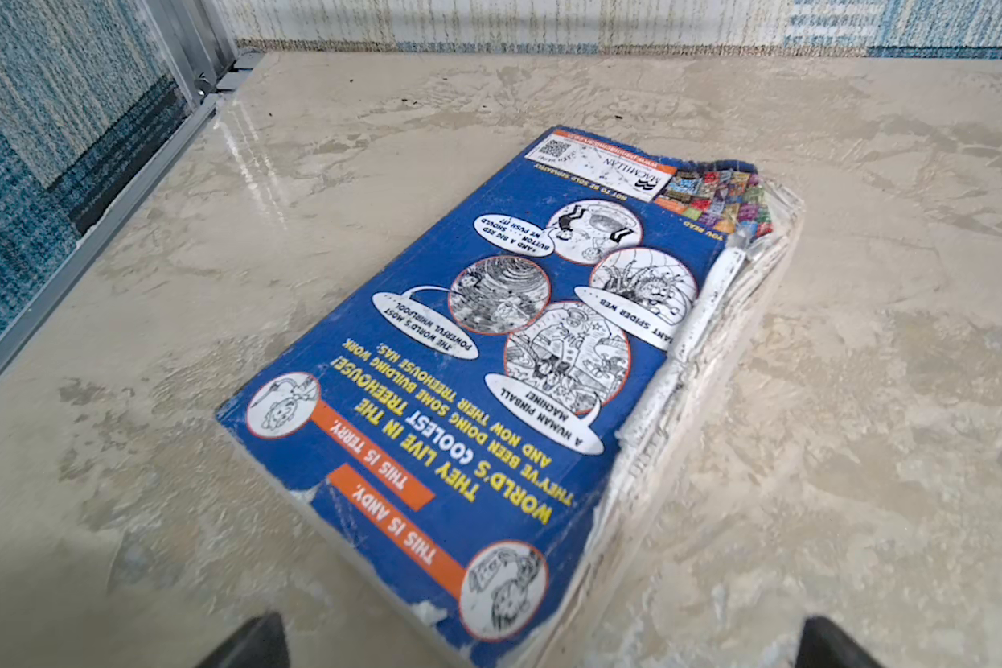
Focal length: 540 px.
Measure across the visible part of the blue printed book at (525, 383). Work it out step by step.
Real size: about 19.2 cm
Edge pixels: (354, 557), (743, 163)
Apparent size = sqrt((743 - 354)^2 + (557 - 163)^2) = 554 px
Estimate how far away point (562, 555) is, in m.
0.13
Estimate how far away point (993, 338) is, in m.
0.22
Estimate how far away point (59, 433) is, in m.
0.20
